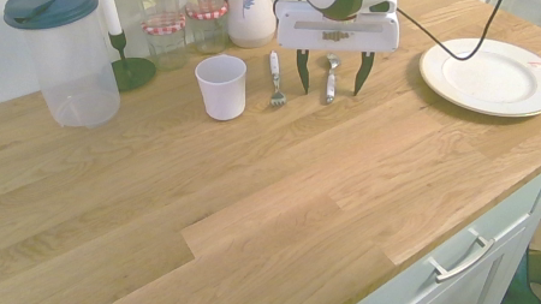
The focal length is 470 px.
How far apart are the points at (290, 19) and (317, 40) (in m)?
0.058
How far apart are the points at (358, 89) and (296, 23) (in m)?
0.171
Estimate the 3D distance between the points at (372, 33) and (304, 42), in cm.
11.0
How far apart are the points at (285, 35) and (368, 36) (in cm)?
13.4
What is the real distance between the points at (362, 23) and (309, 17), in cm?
8.5
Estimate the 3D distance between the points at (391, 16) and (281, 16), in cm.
17.1
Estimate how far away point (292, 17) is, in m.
0.749
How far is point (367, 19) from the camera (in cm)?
73.1
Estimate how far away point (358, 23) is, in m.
0.751
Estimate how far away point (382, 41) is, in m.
0.764
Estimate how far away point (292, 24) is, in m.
0.757
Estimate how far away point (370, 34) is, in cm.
75.8
